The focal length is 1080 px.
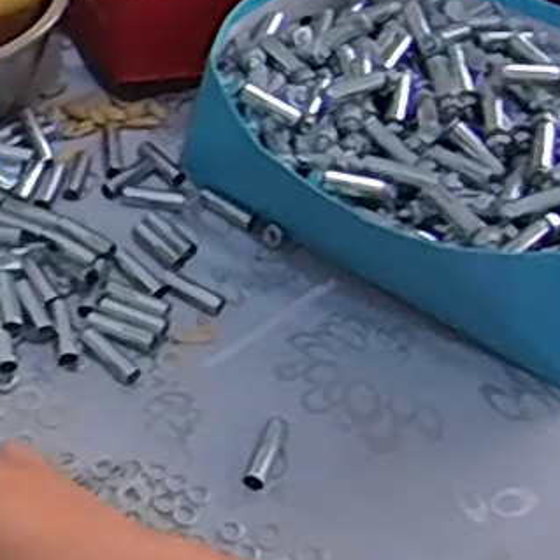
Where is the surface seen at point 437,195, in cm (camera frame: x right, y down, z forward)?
(8.4, -4.6, 59.0)

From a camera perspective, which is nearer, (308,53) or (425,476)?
(425,476)

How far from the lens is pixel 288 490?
20.99 inches

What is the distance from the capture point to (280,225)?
655 mm

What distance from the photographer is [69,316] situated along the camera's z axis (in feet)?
1.936

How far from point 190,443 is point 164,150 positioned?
0.232 meters

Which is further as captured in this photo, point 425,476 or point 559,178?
point 559,178

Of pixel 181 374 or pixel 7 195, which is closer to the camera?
pixel 181 374

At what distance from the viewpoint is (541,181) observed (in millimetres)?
606

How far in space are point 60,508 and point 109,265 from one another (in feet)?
0.708

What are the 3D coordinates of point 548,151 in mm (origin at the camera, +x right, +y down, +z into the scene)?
(150, -73, 621)

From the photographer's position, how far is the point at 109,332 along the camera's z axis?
58.5 cm

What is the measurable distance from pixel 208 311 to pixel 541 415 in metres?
0.187

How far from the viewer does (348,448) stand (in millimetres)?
557

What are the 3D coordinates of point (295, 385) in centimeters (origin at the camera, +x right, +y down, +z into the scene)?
(0.8, 5.6, 58.6)

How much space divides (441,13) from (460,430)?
0.291 metres

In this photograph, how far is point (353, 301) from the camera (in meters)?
0.632

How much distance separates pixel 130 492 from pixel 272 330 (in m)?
0.128

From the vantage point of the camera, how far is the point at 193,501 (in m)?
0.524

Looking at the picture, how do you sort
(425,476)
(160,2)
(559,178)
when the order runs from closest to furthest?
(425,476), (559,178), (160,2)

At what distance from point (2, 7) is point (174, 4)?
0.365 feet

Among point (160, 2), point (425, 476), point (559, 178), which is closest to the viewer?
point (425, 476)

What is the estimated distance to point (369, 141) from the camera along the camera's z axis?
2.033 ft
